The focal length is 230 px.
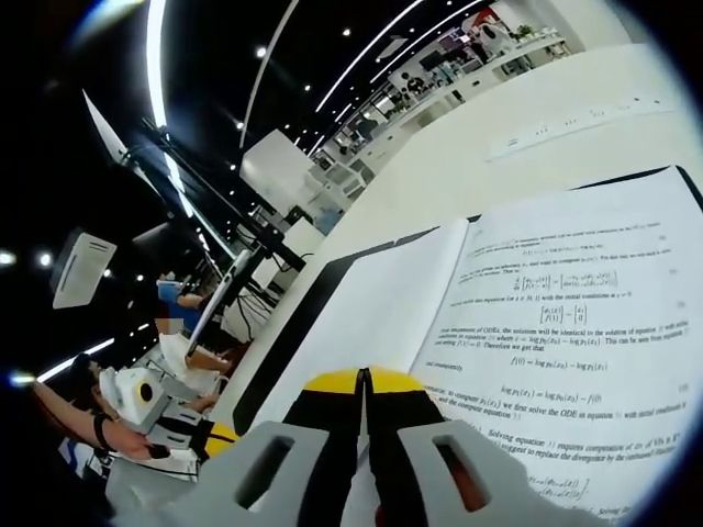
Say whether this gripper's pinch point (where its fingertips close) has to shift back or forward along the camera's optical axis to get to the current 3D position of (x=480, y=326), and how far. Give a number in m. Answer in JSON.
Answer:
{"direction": "back", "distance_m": 0.022}

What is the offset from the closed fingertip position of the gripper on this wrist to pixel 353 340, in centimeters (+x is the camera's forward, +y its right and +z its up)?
(6.0, -1.0, 0.2)

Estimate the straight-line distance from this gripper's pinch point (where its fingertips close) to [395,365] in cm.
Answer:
1.8

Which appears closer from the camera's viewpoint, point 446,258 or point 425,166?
point 446,258

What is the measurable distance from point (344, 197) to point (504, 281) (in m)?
3.440

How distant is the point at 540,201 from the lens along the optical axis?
11.8cm

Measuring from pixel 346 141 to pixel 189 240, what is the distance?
448.4 cm

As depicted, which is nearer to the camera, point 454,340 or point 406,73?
point 454,340

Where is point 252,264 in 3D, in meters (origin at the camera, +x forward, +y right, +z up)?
(0.495, -0.250, 0.011)

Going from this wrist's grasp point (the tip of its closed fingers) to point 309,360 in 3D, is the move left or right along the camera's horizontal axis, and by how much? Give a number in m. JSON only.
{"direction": "left", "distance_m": 0.057}

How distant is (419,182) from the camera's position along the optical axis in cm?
35.6

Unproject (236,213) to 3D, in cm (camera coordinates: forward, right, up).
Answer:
(53.8, -32.7, 14.5)

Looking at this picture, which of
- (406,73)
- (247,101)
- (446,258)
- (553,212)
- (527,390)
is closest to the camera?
(527,390)

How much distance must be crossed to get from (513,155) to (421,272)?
0.578 ft

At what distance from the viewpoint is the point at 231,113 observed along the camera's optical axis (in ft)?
8.855

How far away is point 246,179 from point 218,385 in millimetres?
4292

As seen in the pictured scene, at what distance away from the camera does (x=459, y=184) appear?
0.243 metres

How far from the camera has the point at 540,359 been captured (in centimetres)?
6.7

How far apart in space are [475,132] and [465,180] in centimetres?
19.0

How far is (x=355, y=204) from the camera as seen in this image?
625 millimetres

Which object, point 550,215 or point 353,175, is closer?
point 550,215

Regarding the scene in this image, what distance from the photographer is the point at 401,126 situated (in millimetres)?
2143

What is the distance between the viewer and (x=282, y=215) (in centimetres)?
453.6

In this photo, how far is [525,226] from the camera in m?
0.118

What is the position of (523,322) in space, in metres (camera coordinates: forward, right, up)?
(0.085, 0.074, -0.024)

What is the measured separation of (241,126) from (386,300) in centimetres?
431.3

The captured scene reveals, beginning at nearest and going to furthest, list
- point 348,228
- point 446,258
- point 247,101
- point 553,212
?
point 553,212, point 446,258, point 348,228, point 247,101
